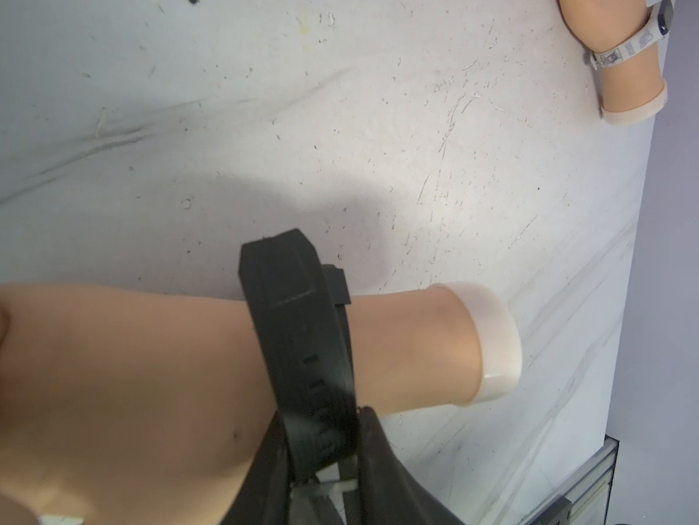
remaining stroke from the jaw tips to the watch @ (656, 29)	24.7 cm.
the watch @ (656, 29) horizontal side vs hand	Right.
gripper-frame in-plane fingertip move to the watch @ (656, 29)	28.5 cm to the right, 13.7 cm up.
